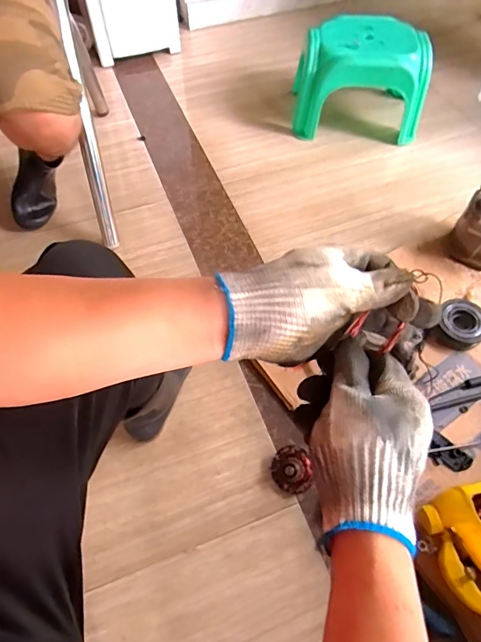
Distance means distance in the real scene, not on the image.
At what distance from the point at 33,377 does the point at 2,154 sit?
4.126 feet

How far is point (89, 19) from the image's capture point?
1.417 m

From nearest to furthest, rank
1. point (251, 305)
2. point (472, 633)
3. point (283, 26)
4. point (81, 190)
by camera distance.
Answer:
point (251, 305) < point (472, 633) < point (81, 190) < point (283, 26)

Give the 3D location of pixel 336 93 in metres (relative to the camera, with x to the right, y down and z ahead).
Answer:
(0.308, -0.728, 1.395)

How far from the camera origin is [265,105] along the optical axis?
55.72 inches

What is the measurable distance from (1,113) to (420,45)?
109.9 cm

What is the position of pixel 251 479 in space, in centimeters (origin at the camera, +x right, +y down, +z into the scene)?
(1.9, 27.9, 77.2)

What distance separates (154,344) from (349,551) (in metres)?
0.173

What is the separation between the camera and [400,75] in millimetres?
1182

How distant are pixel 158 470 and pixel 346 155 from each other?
103.6cm

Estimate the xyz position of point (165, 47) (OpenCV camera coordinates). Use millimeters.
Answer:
(-272, -986, 1571)

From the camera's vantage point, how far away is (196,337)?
0.300 meters

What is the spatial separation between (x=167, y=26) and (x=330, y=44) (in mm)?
678

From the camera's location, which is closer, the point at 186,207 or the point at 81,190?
the point at 186,207

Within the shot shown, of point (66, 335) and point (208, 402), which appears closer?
point (66, 335)

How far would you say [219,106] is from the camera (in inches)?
56.25

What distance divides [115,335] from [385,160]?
4.021ft

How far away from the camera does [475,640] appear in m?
0.643

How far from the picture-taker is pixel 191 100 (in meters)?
1.446

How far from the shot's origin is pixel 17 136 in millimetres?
683

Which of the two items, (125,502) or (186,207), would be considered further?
(186,207)

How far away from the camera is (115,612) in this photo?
0.672 meters

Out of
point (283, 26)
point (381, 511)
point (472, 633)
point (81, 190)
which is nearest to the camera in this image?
point (381, 511)
